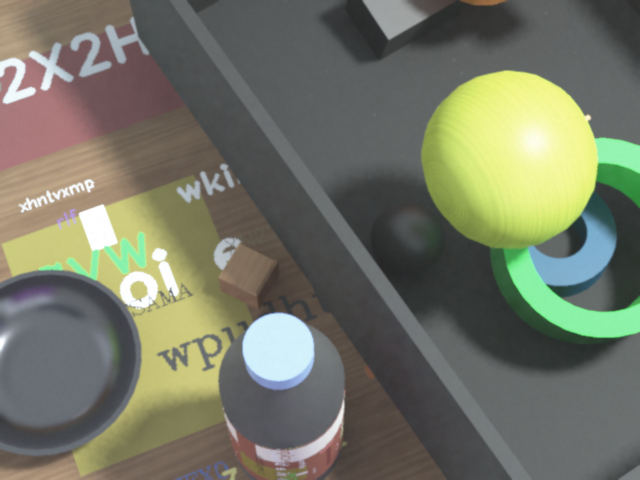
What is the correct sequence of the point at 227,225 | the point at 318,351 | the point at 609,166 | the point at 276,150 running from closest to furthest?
the point at 318,351, the point at 276,150, the point at 609,166, the point at 227,225

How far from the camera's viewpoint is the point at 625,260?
0.78 m

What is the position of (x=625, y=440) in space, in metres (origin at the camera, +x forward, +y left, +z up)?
(0.744, -0.159, -0.104)

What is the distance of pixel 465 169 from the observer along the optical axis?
2.123 feet

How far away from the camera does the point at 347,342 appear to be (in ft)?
2.52

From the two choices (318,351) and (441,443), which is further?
(441,443)

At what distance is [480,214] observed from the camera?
65.3 centimetres

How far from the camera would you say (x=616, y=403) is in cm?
75.2

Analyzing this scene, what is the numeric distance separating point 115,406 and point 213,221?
0.397 feet

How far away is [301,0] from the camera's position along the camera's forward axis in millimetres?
847

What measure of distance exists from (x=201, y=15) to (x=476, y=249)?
8.48 inches

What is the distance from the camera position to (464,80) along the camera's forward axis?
826 mm

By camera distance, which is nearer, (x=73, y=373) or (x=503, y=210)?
(x=503, y=210)

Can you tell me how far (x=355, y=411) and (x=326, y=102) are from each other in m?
0.18

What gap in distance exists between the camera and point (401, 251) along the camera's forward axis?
749 millimetres

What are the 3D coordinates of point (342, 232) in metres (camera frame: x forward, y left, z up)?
(0.663, -0.010, 0.003)

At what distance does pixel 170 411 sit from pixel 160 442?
0.02 metres

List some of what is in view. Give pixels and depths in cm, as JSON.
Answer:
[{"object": "cube", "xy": [249, 275], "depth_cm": 75.8}, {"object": "bottle", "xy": [283, 400], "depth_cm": 62.2}]
